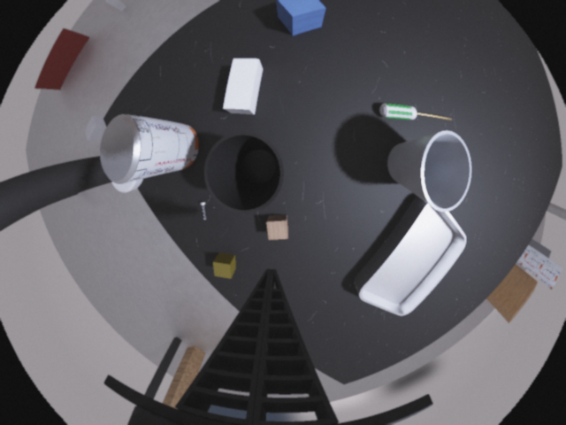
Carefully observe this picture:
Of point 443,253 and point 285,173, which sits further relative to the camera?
point 443,253

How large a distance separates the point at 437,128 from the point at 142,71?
0.489 m

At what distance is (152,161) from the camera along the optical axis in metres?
0.142

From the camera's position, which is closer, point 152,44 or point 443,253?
point 443,253

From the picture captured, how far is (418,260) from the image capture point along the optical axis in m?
0.268

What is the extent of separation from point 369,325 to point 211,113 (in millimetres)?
481

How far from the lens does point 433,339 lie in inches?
14.28

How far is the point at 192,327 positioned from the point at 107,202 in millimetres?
1641

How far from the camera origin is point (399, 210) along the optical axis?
0.804 feet

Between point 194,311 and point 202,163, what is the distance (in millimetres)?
1927

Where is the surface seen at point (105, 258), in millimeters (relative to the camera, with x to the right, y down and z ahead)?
(-2177, 570, 1522)

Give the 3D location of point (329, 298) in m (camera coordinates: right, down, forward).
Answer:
(0.082, 0.151, 0.299)

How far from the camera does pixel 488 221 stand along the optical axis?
0.785ft

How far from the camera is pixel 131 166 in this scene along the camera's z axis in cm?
12.0

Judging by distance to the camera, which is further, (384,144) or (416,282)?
(416,282)

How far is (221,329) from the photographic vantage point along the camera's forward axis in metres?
1.673

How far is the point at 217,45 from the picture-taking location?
182 millimetres

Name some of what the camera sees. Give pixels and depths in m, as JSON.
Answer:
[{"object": "block", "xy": [277, 227], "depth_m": 0.235}, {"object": "bolt", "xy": [203, 210], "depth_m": 0.253}, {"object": "screwdriver", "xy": [402, 112], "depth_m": 0.184}, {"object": "cup", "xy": [438, 168], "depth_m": 0.183}, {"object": "tray", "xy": [411, 259], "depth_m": 0.267}, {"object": "can", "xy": [145, 148], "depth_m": 0.125}]
